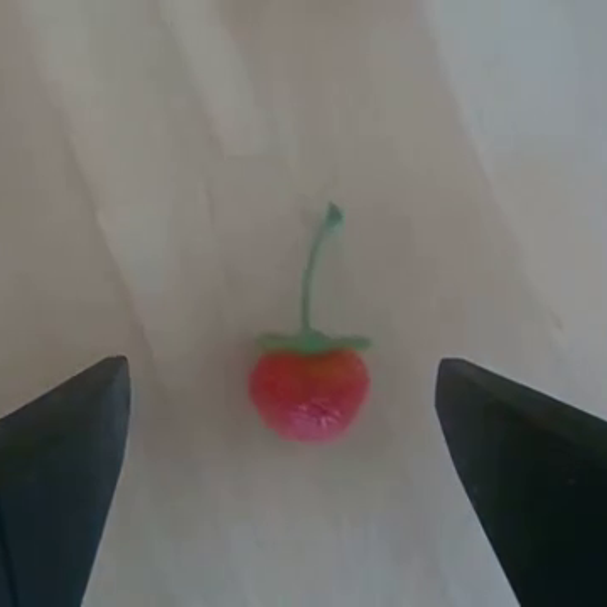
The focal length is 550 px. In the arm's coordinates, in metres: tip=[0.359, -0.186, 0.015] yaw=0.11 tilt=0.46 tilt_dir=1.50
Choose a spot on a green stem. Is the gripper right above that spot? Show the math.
Green stem: at (307, 341)
Going straight down, the gripper lands at: (262, 392)
Error right in the image ≈ 0.011 m
Error up in the image ≈ 0.012 m
Image right, in the arm's axes = (cos(yaw), sin(yaw)) = (cos(0.11), sin(0.11)) = (0.994, 0.110)
Image up, in the arm's axes = (-sin(yaw), cos(yaw)) = (-0.110, 0.994)
Move = error right × image right + error up × image up = 0.011 × (0.994, 0.110) + 0.012 × (-0.110, 0.994) = (0.010, 0.013) m
Goal = tip + move = (0.359, -0.186) + (0.010, 0.013) = (0.369, -0.173) m
Length of the move = √(0.010² + 0.013²) = 0.016 m
Lined up (within 0.02 m)? 0.016 < 0.02, so yes
